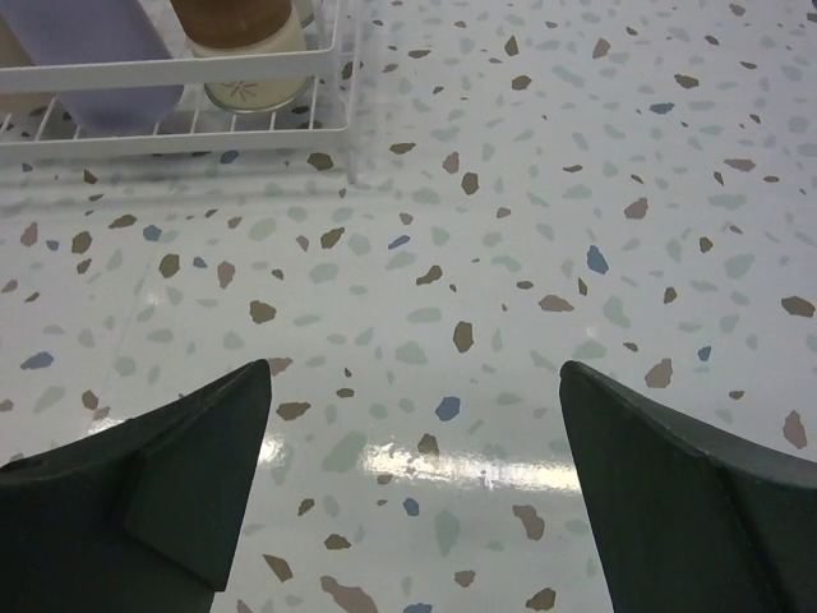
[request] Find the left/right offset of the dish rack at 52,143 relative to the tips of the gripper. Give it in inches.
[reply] left 9.1
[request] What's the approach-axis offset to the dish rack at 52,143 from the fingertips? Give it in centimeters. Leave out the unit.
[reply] 20.1
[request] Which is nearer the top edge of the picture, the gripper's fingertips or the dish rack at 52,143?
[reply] the dish rack at 52,143
